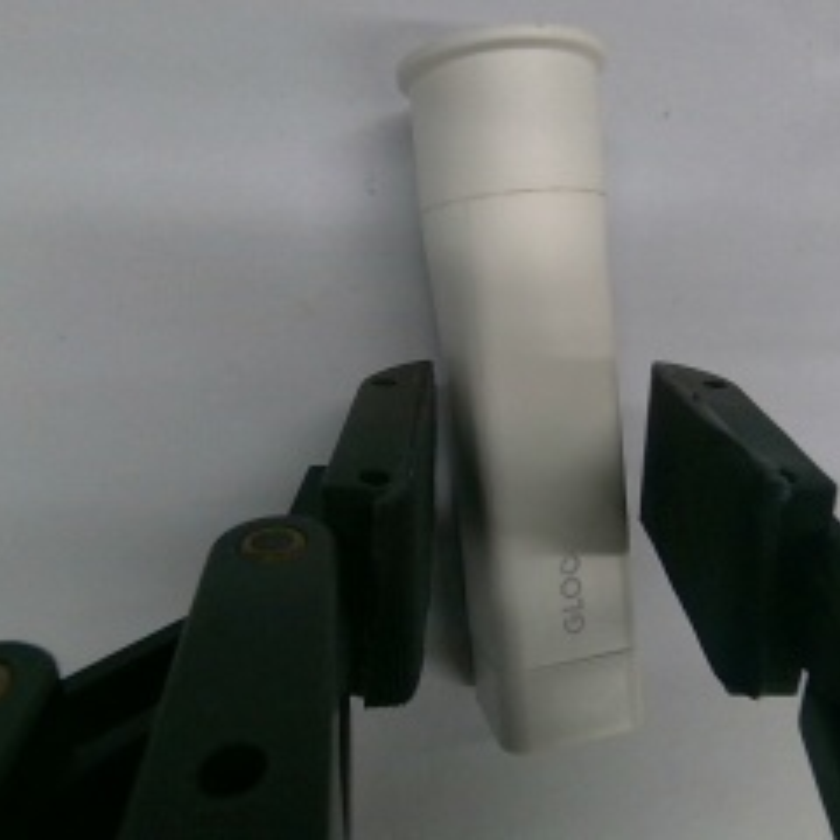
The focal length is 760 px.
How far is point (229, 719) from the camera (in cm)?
4.9
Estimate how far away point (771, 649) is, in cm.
7.5
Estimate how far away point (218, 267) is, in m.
0.106
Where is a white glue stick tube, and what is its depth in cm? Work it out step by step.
Position in the image: (498, 82)
Edge pixels: (450, 393), (614, 384)
Size in pixels = sqrt((614 - 450)^2 + (393 - 384)^2) = 164 px
Real size: about 1.9 cm
Depth = focal length * real size / size in pixels = 760 * 1.9 / 164 = 8.8 cm
